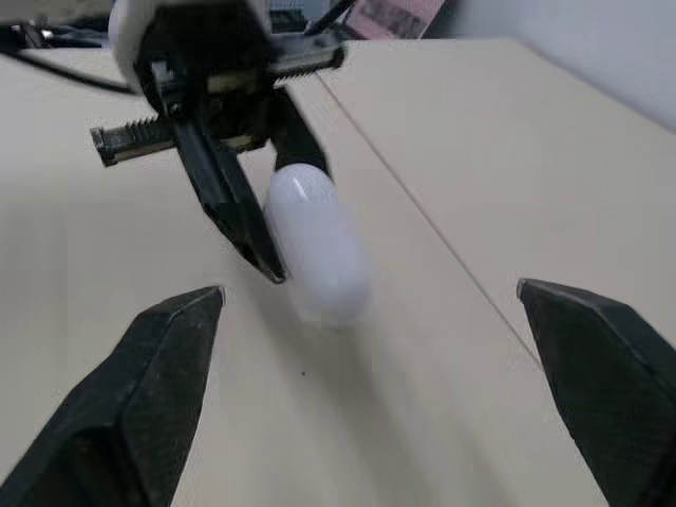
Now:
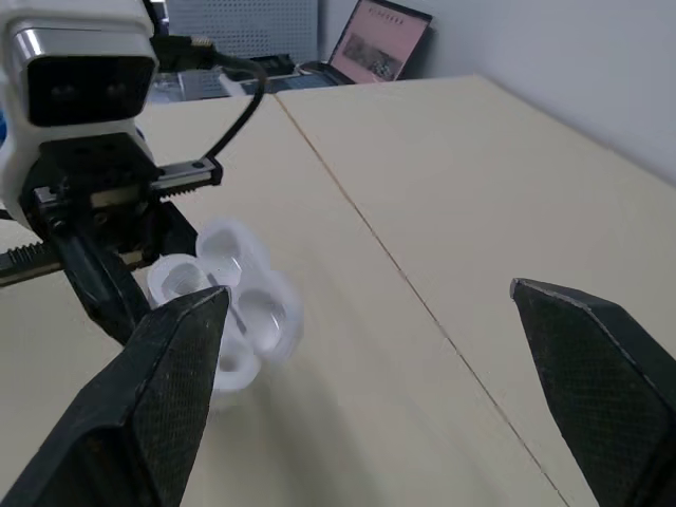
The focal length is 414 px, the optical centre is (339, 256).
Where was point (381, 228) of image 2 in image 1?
[424, 192]
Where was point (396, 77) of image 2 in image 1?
[420, 36]
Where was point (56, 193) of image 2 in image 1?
moved
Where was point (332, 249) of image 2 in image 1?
[372, 212]
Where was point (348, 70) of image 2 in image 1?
[365, 29]
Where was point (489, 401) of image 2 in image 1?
hidden
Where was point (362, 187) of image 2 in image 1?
[399, 147]
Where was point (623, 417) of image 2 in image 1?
on the gripper
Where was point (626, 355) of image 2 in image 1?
on the gripper
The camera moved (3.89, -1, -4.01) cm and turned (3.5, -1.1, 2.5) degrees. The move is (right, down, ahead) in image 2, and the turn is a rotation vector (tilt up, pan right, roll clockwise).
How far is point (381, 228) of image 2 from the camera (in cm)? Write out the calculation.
Match in image 1: (424, 192)
Lens distortion: small
Corrected for the turn = (424, 192) rotated by (-3.5, 1.1, -2.5) degrees = (429, 214)
Disparity in x = 429 - 381 = 48 px
Pixels from centre = 429 - 339 = 90 px
Depth = (focal length · move right - pixels from centre · move ahead) / disparity = (414 · 3.89 - 90 · (-4.01)) / 48 = (1610.46 - (-360.9)) / 48 = 1971.36 / 48 = 41.1 cm
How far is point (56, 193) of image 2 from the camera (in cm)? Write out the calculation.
Match in image 1: it moved, so can't triangulate
Depth by eye ≈ 15.6 cm
